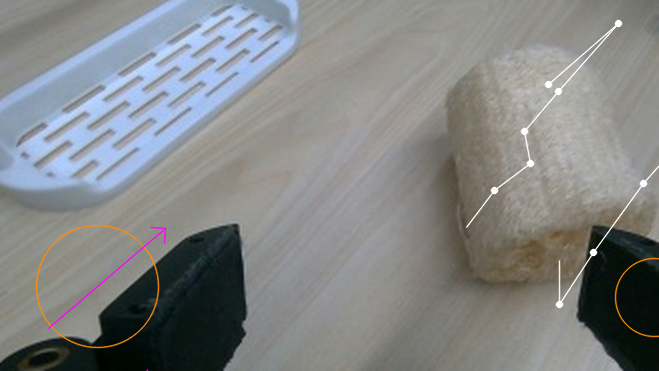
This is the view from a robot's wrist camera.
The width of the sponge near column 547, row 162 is 0.059 m.
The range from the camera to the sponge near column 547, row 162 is 0.137 m.
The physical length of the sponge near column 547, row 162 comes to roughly 0.086 m.
